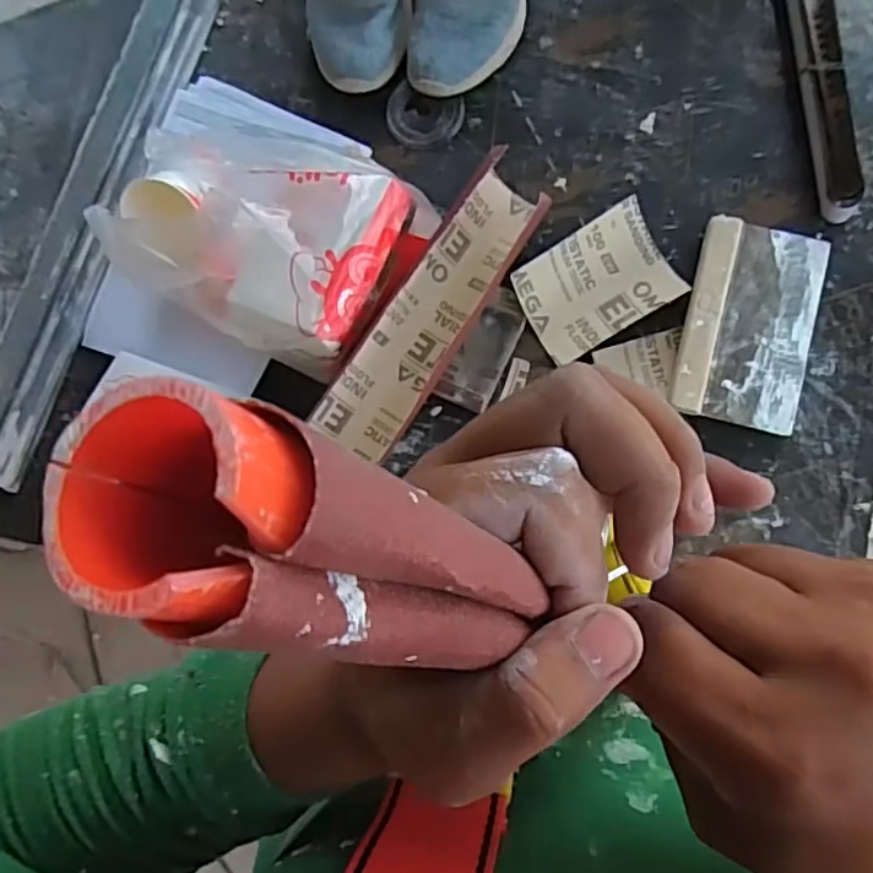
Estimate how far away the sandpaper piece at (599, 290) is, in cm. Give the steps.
Edge pixels: (528, 323), (656, 246)
Physical size parallel to the image plane ≈ 14.4 cm
Size in pixels = √((656 − 528)² + (323 − 246)²) = 149 px
Focal length ≈ 710 px
Depth = focal length × physical size ÷ size in pixels = 710 × 14.4 ÷ 149 = 68.6 cm
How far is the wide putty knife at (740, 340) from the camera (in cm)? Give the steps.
Edge pixels: (773, 230), (726, 423)
Physical size parallel to the image plane ≈ 18.6 cm
Size in pixels = √((773 − 726)² + (423 − 230)²) = 199 px
Depth = focal length × physical size ÷ size in pixels = 710 × 18.6 ÷ 199 = 66.4 cm
